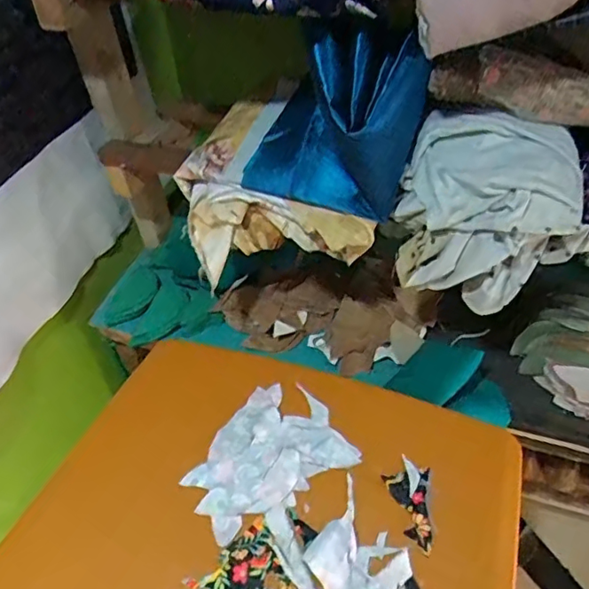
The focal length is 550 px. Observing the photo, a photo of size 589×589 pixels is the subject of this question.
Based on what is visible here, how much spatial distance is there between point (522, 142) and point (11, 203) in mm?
676

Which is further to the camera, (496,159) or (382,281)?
(382,281)

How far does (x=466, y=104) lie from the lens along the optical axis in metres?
0.61

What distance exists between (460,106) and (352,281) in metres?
0.35

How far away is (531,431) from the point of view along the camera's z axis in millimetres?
719

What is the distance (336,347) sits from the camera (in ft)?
2.75

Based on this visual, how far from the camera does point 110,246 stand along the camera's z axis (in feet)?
3.28

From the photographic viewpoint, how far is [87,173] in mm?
911

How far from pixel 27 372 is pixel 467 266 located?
716mm

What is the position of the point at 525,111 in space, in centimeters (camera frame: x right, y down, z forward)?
(24.2, -19.2, 58.0)

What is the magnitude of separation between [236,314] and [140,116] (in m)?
0.34

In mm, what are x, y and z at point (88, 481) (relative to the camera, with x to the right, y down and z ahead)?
(-324, 294, 871)

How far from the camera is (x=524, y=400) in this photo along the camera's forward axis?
0.73m

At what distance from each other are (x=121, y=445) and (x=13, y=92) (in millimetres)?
536

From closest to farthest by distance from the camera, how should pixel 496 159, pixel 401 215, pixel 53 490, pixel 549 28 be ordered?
pixel 549 28 < pixel 496 159 < pixel 401 215 < pixel 53 490

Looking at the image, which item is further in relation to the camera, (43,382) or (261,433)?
(43,382)

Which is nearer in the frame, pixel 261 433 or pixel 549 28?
pixel 549 28

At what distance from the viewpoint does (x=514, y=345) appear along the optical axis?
0.77 metres

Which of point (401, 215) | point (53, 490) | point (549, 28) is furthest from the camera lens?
point (53, 490)

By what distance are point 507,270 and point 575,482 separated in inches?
17.65

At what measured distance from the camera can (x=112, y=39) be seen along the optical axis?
0.76 m

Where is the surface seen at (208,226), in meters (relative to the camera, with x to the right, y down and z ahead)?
(-0.105, -0.083, 0.679)

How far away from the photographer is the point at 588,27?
1.574 ft
